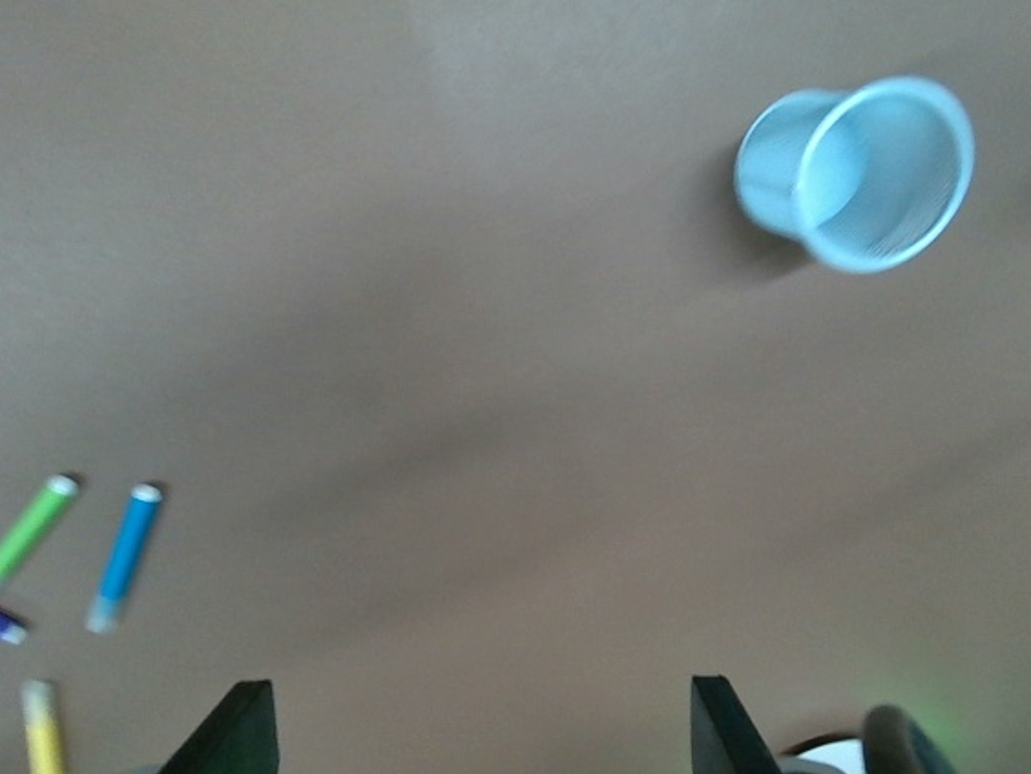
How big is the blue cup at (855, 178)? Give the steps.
Physical span: about 12.5 cm
Edges: (737, 195), (974, 161)
Span in the image = sqrt((974 - 737)^2 + (195 - 161)^2) = 239 px
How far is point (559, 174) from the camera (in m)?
0.43
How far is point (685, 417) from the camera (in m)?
0.50
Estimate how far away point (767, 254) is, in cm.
45.9
